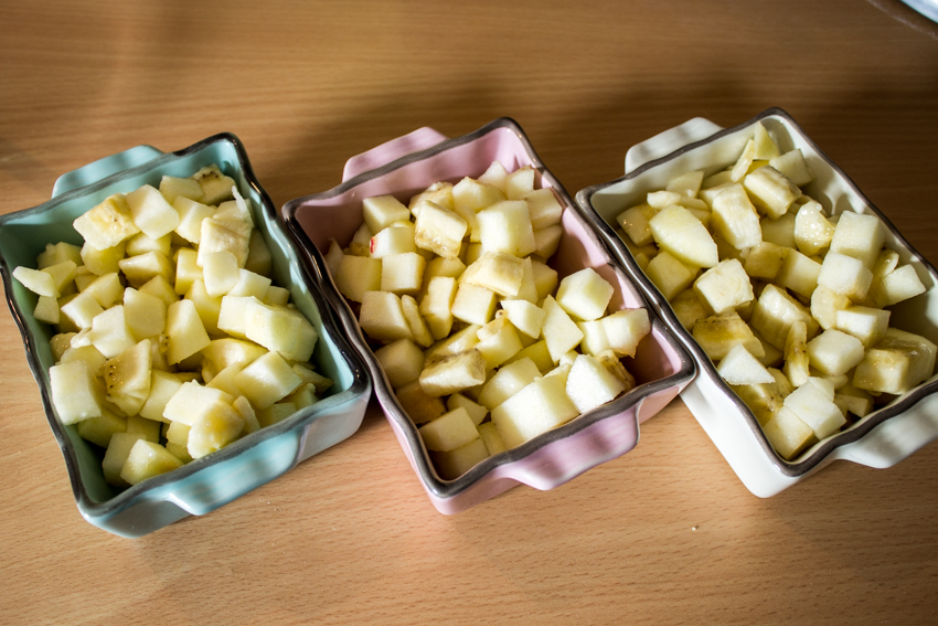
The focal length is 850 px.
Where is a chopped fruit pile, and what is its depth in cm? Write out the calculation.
Pixel: (782, 293)
Opposite edges: (680, 177), (882, 402)
Span in pixels = sqrt((882 - 680)^2 + (402 - 177)^2) = 302 px
Actual span ≈ 10.9 cm
Distance from the camera = focal length * actual span / span in pixels = 850 * 10.9 / 302 = 30.7 cm
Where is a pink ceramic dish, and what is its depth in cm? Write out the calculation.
Pixel: (574, 254)
Opposite edges: (369, 151), (607, 459)
Span in pixels = sqrt((607 - 369)^2 + (459 - 151)^2) = 389 px
Actual span ≈ 13.7 cm
Distance from the camera = focal length * actual span / span in pixels = 850 * 13.7 / 389 = 29.9 cm
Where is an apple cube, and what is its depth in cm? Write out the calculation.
Pixel: (533, 411)
Opposite edges: (498, 431), (566, 392)
Span in pixels = sqrt((566 - 498)^2 + (431 - 392)^2) = 78 px
Actual span ≈ 2.6 cm
Distance from the camera = focal length * actual span / span in pixels = 850 * 2.6 / 78 = 28.3 cm
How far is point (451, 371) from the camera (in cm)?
27.5
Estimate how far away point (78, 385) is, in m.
0.264
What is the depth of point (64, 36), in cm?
41.4
